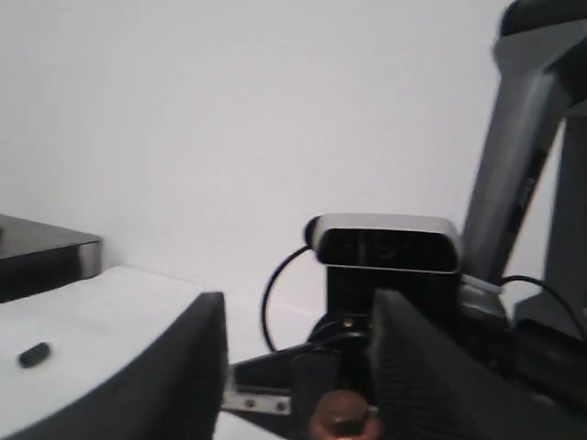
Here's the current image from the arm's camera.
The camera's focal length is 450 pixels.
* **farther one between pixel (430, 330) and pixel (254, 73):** Pixel (254, 73).
